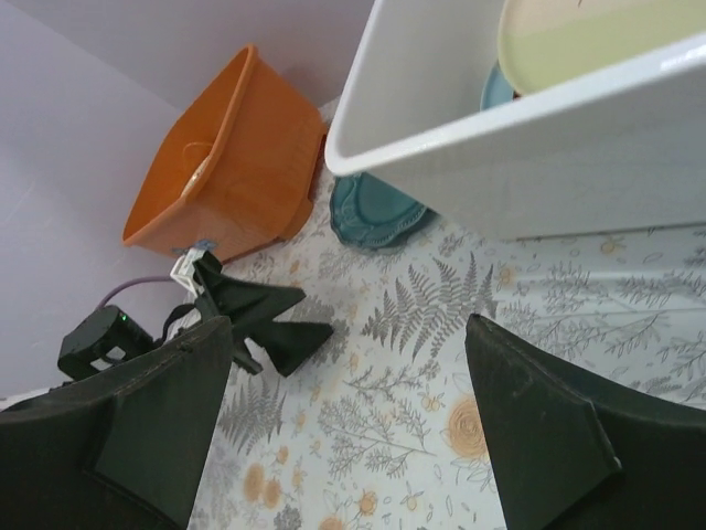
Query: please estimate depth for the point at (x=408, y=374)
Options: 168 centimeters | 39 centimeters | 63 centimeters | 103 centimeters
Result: 39 centimeters
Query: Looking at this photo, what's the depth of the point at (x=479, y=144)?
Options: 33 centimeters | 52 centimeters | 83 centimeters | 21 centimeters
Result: 21 centimeters
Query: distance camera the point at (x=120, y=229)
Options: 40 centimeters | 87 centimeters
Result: 87 centimeters
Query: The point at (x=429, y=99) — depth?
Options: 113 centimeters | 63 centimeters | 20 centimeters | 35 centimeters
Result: 35 centimeters
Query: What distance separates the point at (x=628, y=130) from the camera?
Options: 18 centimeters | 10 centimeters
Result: 18 centimeters
